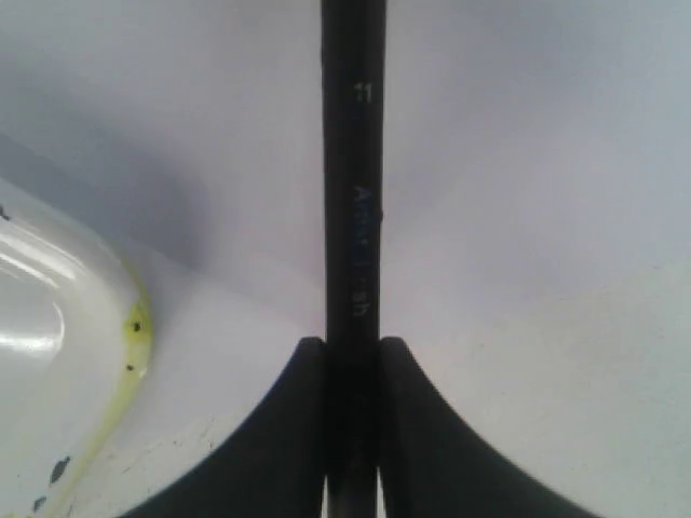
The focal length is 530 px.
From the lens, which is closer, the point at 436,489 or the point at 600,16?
the point at 436,489

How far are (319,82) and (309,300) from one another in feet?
0.181

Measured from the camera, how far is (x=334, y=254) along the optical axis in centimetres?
9.4

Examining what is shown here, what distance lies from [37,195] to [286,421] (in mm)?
75

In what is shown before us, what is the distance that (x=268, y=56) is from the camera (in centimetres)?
12.2

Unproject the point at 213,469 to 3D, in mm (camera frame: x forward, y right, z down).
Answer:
(70, -17, 31)

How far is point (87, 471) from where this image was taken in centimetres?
13.8

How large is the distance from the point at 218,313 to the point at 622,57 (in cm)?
12.7

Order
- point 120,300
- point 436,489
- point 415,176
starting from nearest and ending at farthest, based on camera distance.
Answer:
point 436,489
point 120,300
point 415,176

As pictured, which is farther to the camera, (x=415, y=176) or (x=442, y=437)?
(x=415, y=176)

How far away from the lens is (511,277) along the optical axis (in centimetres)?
15.3

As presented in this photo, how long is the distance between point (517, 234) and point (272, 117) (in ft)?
0.247

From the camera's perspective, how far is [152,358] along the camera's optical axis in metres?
0.133

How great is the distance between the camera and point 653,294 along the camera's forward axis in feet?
0.548

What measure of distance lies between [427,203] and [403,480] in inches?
3.05

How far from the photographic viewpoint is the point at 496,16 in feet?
0.437

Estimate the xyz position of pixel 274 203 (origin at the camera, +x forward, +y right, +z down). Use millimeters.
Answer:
(131, -17, -8)

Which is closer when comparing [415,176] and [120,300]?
[120,300]

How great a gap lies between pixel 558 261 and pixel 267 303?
8.5 centimetres

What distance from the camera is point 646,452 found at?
0.185m

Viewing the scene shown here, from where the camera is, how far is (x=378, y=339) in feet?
0.336

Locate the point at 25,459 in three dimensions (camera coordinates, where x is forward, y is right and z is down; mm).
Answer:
(127, -76, 53)

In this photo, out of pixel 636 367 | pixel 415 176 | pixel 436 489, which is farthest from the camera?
pixel 636 367
